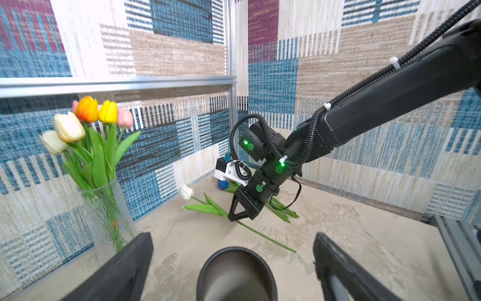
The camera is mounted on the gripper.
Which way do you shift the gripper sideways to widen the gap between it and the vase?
Right

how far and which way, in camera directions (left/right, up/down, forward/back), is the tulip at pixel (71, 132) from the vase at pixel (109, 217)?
0.7 cm left, 15.9 cm up, 7.6 cm back

